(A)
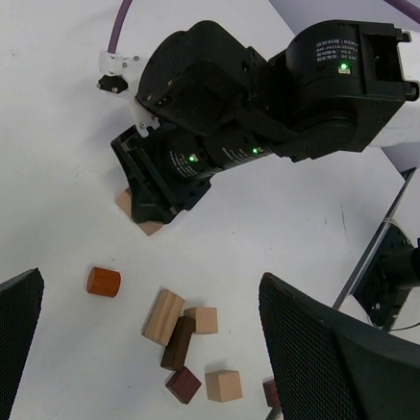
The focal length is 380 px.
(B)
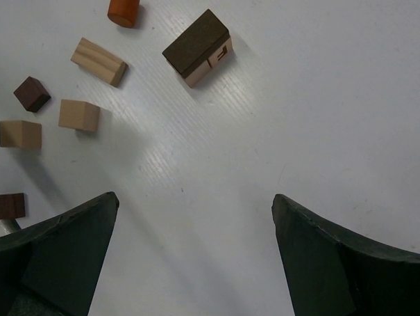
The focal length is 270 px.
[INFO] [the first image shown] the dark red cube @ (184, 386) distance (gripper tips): 31.6cm
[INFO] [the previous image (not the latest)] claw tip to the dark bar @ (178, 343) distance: 29.4cm
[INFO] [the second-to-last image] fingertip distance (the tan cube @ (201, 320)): 30.7cm
